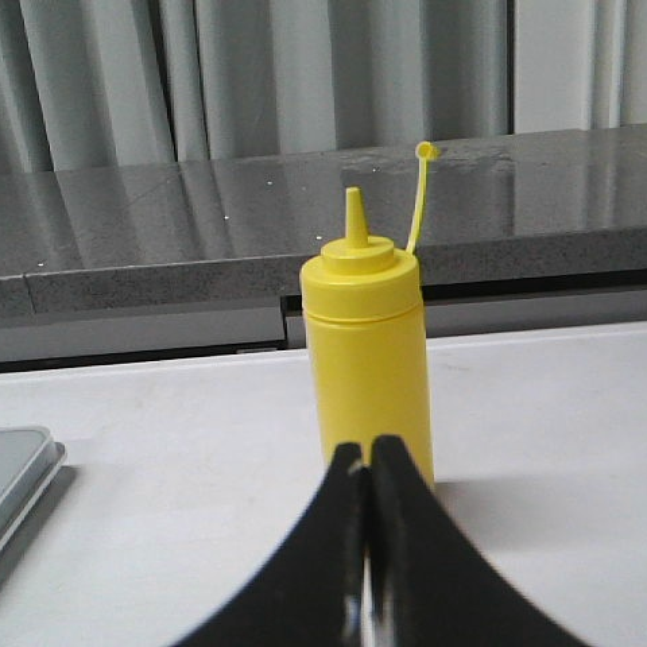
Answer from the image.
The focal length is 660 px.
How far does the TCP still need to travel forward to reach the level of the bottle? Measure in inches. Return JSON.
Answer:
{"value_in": 7.7}
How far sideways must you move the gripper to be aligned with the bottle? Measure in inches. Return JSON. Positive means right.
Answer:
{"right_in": -0.3}
